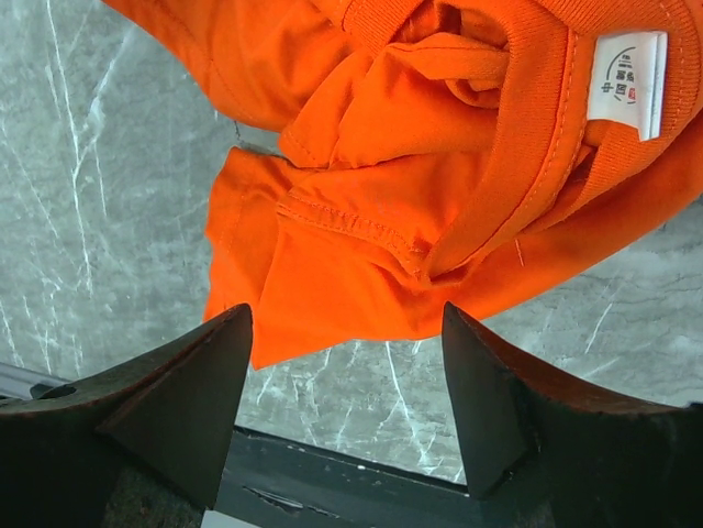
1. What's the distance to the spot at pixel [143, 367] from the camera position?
9.1 cm
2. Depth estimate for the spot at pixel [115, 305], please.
36.9 cm
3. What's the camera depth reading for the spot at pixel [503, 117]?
13.1 cm
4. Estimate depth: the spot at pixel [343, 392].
30.1 cm
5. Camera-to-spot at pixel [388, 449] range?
30.7 cm
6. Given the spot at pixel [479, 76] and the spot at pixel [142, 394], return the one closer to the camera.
The spot at pixel [142, 394]
